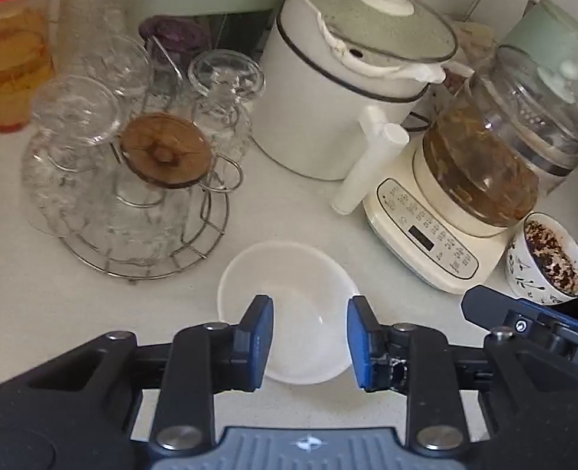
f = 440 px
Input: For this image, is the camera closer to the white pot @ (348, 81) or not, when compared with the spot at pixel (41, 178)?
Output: No
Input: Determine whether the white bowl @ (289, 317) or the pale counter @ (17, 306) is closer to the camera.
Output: Of the white bowl @ (289, 317) and the pale counter @ (17, 306), the one in front from the camera's view is the pale counter.
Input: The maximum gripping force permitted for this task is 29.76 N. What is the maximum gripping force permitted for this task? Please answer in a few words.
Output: 29.76 N
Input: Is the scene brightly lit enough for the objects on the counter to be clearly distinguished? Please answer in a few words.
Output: Yes, adequately lit
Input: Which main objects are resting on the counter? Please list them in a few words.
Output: Glasses on a wire rack, lidded pot, glass kettle on a base, white bowl, patterned bowl
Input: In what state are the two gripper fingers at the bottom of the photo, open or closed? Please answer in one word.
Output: Open
